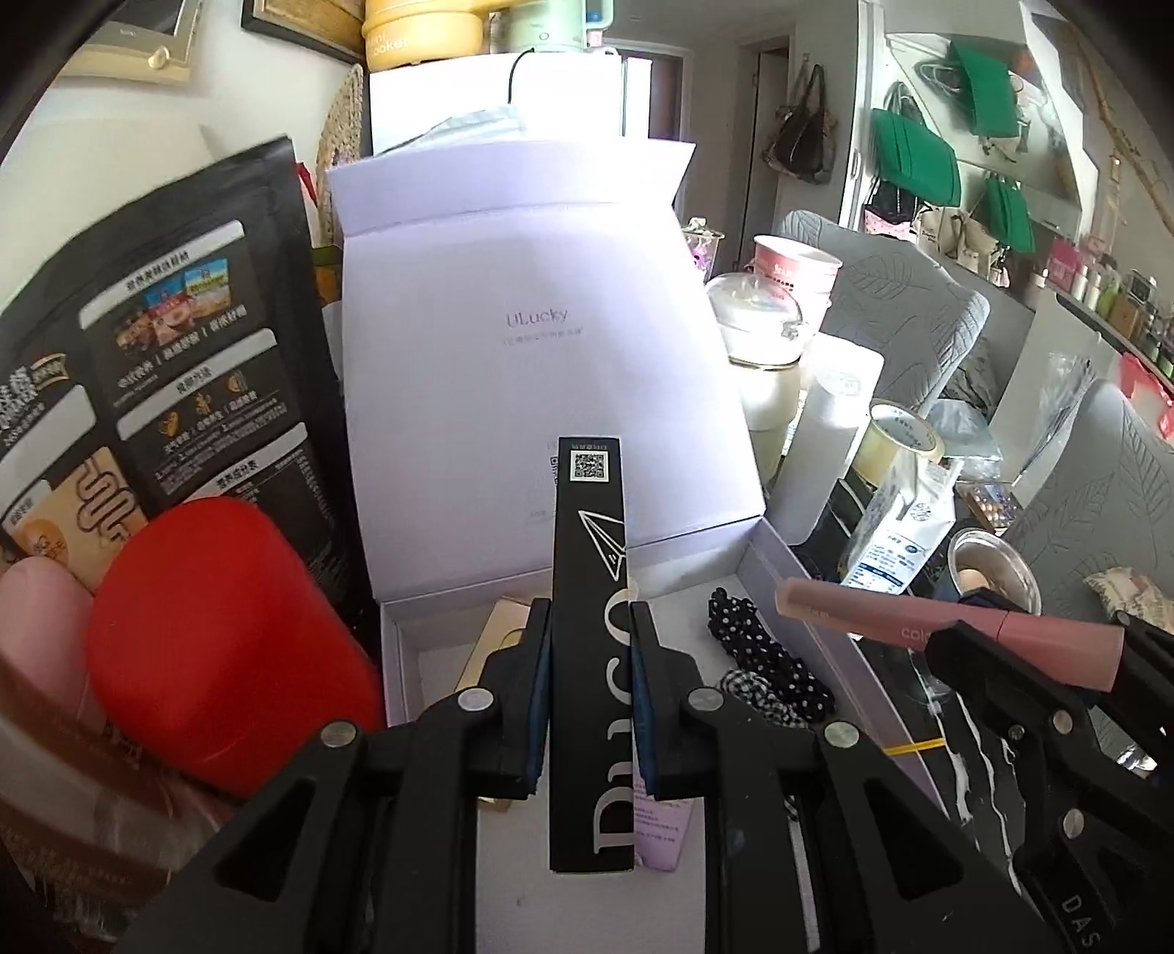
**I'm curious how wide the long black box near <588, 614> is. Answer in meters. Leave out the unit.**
0.018

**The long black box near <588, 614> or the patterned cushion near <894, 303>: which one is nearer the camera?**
long black box

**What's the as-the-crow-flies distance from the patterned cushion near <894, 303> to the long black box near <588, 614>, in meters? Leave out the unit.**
0.651

